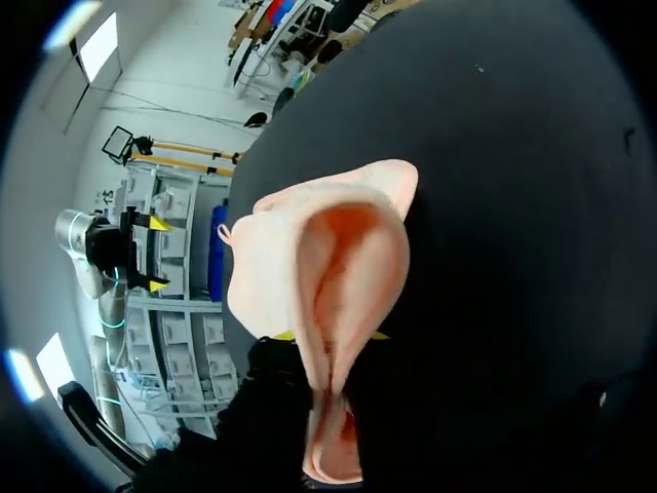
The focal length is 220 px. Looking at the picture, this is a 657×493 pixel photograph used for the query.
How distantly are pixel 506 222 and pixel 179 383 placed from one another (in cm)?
256.2

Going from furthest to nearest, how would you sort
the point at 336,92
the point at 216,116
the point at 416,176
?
the point at 216,116, the point at 336,92, the point at 416,176

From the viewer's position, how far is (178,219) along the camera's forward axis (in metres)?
1.579

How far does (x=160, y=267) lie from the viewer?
4.506ft

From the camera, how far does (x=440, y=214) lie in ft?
0.368

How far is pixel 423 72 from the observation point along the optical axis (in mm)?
115

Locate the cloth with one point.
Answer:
(329,266)

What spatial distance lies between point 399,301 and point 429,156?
0.093m

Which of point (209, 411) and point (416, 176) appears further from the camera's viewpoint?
point (209, 411)

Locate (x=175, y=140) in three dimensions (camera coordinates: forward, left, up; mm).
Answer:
(1593, 1639, 1076)

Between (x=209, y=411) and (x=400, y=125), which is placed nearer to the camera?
(x=400, y=125)

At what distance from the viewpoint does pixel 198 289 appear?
1800 millimetres

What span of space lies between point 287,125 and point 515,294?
1.180 feet

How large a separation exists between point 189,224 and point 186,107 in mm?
1338

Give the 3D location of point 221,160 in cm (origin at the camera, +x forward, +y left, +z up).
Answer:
(190.4, 116.3, 86.5)

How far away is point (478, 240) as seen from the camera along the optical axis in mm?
93

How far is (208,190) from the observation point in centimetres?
185.8

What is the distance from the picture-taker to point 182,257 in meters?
1.542
